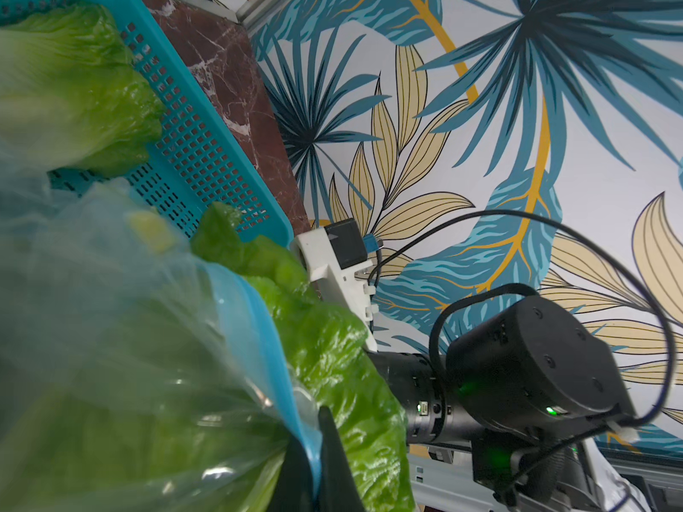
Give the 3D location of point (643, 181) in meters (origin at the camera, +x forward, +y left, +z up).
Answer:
(0.471, -0.443, 0.104)

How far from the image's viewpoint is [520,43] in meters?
0.474

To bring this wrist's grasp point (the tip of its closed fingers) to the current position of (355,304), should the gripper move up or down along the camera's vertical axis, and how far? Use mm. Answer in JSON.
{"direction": "up", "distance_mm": 20}

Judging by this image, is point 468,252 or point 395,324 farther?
point 395,324

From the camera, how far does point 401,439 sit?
0.413ft

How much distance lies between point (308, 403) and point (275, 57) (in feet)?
2.369

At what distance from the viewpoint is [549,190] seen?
519 mm

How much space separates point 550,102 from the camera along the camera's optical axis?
1.583 ft

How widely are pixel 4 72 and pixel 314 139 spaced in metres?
0.516

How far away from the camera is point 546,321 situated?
16.9 centimetres

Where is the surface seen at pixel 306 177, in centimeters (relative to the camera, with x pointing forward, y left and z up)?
(69.4, 8.8, 17.9)

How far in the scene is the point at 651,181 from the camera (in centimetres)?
46.8

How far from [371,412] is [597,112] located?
22.25 inches

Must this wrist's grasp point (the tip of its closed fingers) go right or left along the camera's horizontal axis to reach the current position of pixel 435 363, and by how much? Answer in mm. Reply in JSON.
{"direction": "right", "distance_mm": 74}

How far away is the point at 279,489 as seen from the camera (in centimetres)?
6.2

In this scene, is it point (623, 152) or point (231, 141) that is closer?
point (231, 141)

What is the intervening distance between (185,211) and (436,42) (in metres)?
0.497

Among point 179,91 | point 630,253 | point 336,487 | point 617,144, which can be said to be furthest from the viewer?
point 630,253

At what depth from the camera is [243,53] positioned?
0.571 metres

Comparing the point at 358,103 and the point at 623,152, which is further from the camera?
the point at 358,103

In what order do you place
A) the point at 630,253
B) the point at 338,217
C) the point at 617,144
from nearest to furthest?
the point at 617,144 < the point at 630,253 < the point at 338,217

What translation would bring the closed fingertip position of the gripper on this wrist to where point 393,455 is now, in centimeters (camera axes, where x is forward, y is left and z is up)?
(2.8, -3.1, -2.8)

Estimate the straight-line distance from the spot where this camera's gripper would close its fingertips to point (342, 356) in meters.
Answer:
0.033

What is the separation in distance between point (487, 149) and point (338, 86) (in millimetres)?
311

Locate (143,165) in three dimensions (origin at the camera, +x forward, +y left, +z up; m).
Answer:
(0.349, 0.259, 0.111)

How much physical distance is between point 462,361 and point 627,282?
51.3 centimetres

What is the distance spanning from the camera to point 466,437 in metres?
0.205
